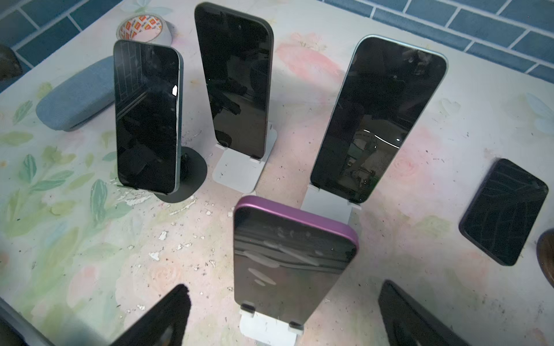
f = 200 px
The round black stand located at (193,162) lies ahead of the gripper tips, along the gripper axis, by 22.2 centimeters.
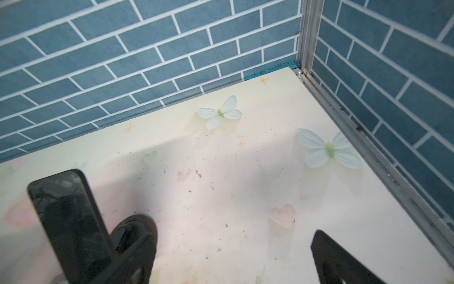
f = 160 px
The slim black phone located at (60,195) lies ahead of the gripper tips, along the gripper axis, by 8.0 centimeters.
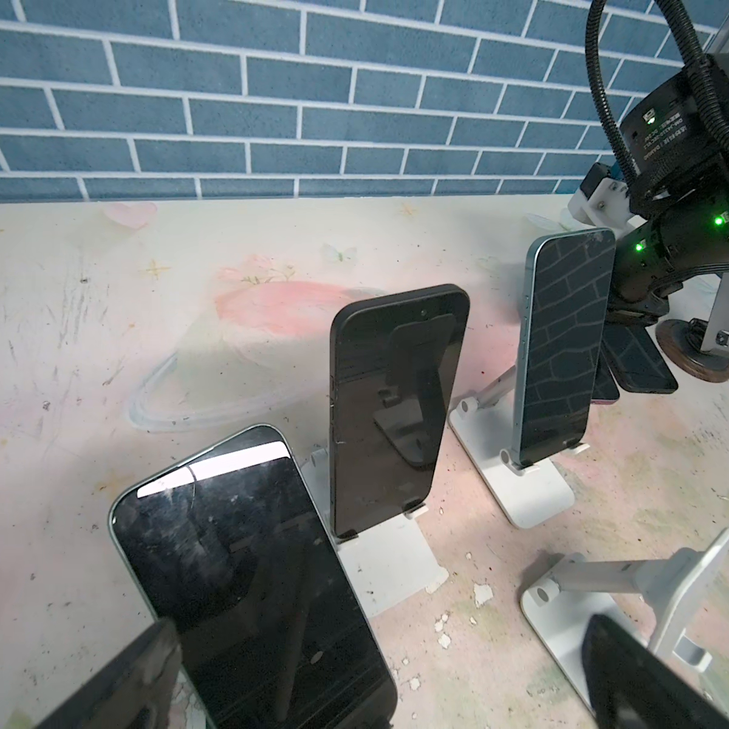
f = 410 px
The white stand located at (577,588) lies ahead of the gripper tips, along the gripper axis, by 12.5 centimeters.
